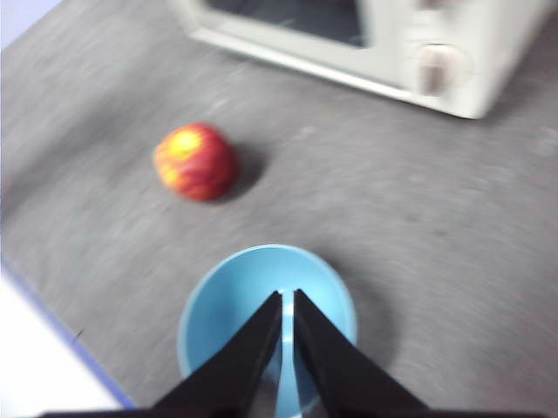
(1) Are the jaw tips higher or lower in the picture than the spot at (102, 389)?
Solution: higher
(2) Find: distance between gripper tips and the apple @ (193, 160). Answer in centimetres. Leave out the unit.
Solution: 25.3
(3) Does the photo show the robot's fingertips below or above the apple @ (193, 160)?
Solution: below
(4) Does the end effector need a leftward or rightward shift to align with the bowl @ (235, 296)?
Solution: left
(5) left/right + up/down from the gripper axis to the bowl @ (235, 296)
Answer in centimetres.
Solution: left by 4.1, down by 10.8
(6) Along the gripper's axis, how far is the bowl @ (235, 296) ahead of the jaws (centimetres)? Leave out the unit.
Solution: 16.3
